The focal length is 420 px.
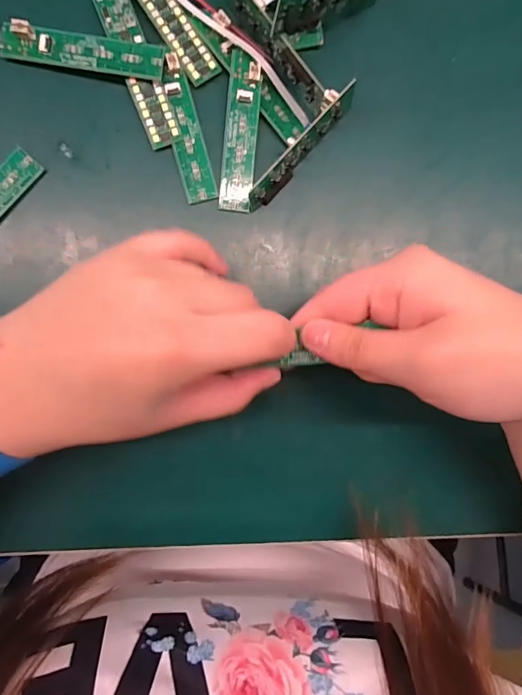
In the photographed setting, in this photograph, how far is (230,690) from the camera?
0.559 ft

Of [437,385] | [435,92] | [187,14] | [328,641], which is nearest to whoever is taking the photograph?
[437,385]

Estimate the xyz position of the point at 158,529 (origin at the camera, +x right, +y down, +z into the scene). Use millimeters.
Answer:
(-65, 115, 268)

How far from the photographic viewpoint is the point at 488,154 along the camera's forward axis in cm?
24.8

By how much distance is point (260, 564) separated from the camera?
0.27m

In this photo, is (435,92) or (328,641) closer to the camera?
(328,641)

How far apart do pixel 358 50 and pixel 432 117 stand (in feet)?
0.19

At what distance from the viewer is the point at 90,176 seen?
22.5cm

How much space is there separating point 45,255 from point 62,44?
0.11 metres

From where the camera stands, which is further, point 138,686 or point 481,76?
point 481,76

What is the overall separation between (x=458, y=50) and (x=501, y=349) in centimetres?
20.0

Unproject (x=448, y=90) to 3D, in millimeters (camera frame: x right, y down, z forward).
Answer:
(111, -152, 243)

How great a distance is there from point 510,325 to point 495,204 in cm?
13.5

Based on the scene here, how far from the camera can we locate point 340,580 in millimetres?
247

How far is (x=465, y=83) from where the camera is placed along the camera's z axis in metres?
0.24

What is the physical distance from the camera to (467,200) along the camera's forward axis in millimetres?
248

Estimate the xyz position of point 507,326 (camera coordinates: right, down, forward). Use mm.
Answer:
(91, -8, 153)

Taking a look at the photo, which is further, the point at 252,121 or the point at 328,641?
the point at 252,121

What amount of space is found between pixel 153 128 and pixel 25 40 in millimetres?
74

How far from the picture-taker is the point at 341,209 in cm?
24.1

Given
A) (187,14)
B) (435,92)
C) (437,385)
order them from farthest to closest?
(435,92), (187,14), (437,385)

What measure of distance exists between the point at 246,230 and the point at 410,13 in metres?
0.16

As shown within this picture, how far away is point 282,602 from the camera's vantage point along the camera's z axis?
0.682ft
